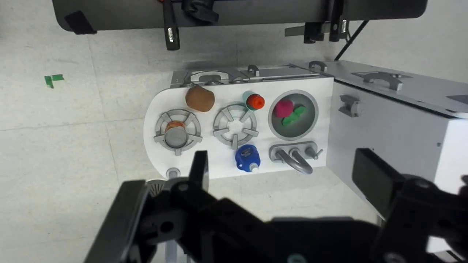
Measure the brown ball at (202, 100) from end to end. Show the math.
True size ≈ 7.8 cm
Edge pixels: (186, 92), (213, 105)
Apparent size = √((213 - 186)² + (105 - 92)²) = 30 px
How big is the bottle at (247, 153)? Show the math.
True size ≈ 8.5 cm
Edge pixels: (247, 144), (247, 171)
Apparent size = 171 - 144 = 27 px
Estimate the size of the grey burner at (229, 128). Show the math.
True size ≈ 13.1 cm
Edge pixels: (216, 137), (253, 113)
Apparent size = √((253 - 216)² + (137 - 113)²) = 44 px
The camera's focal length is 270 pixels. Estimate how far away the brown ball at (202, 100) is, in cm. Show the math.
Depth = focal length × true size / apparent size = 270 × 7.8 / 30 = 70.2 cm
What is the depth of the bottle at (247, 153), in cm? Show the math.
Depth = focal length × true size / apparent size = 270 × 8.5 / 27 = 85.0 cm
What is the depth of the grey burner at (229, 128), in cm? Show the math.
Depth = focal length × true size / apparent size = 270 × 13.1 / 44 = 80.4 cm
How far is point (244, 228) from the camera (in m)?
0.08
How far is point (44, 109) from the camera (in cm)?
113.4
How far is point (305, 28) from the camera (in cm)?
52.6
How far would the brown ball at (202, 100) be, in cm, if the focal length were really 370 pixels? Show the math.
Depth = focal length × true size / apparent size = 370 × 7.8 / 30 = 96.2 cm
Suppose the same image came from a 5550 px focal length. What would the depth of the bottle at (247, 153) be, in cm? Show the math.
Depth = focal length × true size / apparent size = 5550 × 8.5 / 27 = 1747.2 cm
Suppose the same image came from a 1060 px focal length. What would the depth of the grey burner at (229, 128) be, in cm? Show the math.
Depth = focal length × true size / apparent size = 1060 × 13.1 / 44 = 315.6 cm
